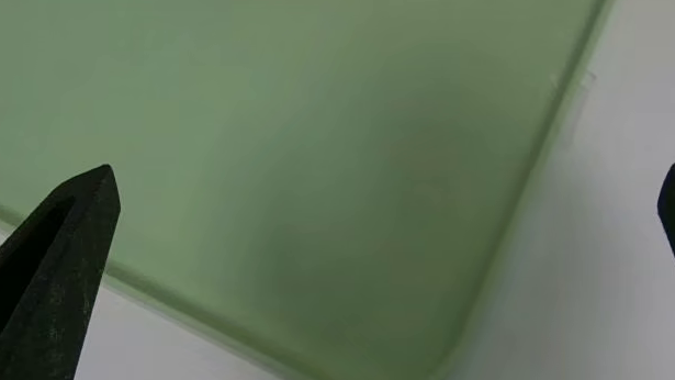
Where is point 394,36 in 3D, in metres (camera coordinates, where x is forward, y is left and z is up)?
(0.273, -0.021, 0.058)

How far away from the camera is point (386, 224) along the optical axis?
0.819ft

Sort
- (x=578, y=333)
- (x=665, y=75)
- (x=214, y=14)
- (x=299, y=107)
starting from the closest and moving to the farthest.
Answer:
1. (x=578, y=333)
2. (x=665, y=75)
3. (x=299, y=107)
4. (x=214, y=14)

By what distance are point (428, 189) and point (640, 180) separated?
7.0 centimetres

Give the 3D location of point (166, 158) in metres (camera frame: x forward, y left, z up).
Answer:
(0.279, 0.067, 0.012)

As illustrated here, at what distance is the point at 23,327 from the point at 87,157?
0.217 m

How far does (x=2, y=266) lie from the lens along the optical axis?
9.2 cm

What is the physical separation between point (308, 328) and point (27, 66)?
0.174 m

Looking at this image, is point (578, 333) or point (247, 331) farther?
point (247, 331)

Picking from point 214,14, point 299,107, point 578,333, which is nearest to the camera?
point 578,333

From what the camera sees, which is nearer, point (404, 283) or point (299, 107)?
point (404, 283)

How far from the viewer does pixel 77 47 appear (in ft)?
1.008

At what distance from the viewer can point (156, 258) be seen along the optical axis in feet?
0.874

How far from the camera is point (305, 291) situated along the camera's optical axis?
249 millimetres

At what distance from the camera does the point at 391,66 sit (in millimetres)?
269

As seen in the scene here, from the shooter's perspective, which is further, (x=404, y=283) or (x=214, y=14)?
(x=214, y=14)

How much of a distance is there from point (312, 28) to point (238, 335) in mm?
122

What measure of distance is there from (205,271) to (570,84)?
0.478ft

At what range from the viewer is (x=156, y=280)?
0.263 metres

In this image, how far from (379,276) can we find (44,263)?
161mm

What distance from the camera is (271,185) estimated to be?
0.265m

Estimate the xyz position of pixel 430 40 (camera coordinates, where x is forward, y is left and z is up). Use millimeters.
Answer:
(269, -35, 56)

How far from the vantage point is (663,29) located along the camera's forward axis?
25.2 cm
